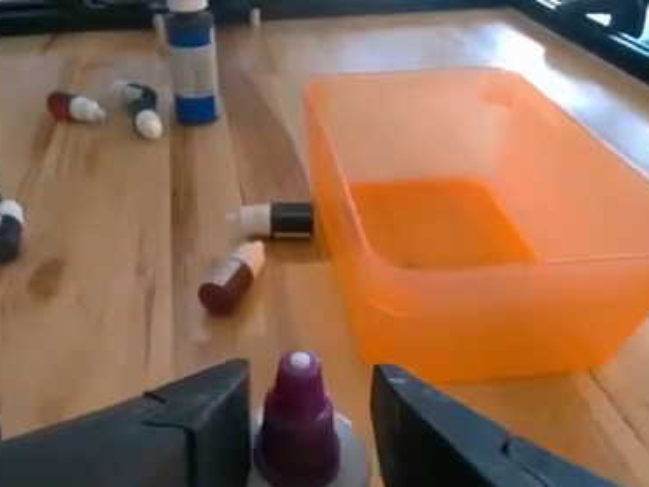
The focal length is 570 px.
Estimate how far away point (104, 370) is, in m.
0.247
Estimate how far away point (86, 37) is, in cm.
60.8
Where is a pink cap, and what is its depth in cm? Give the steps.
Pixel: (298, 442)
Edges: (263, 423), (333, 423)
Apparent size = 333 - 263 = 70 px
Physical size ~ 1.1 cm
Depth = focal length * physical size / apparent size = 570 * 1.1 / 70 = 9.0 cm
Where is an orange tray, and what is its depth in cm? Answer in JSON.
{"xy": [511, 246], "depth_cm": 31.1}
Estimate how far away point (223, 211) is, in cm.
34.3
